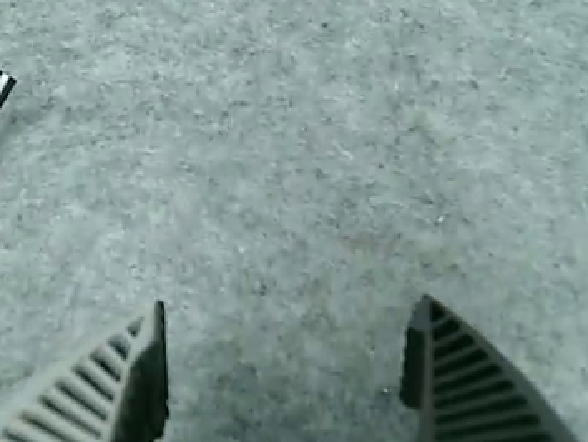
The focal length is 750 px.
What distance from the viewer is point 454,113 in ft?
0.64

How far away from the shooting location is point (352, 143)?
18.5 centimetres

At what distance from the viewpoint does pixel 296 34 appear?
0.20 meters

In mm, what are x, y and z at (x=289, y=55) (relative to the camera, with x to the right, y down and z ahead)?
(-1, -42, 192)

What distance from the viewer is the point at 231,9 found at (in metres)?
0.20

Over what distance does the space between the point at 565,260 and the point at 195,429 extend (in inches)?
3.81

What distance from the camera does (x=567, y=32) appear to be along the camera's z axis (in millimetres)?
216

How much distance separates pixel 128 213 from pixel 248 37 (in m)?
0.06

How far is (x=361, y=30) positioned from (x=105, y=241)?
0.09m

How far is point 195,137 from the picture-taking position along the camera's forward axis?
176 mm

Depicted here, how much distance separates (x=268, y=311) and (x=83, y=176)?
51 mm

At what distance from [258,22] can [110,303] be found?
85 millimetres

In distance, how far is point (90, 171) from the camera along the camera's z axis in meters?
0.17

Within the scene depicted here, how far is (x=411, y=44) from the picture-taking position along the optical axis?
0.20m

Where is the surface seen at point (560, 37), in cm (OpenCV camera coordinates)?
(7.4, -5.1, 21.5)

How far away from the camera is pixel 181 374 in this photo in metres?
0.15

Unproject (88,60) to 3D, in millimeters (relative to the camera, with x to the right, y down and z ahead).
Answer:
(-50, -39, 179)
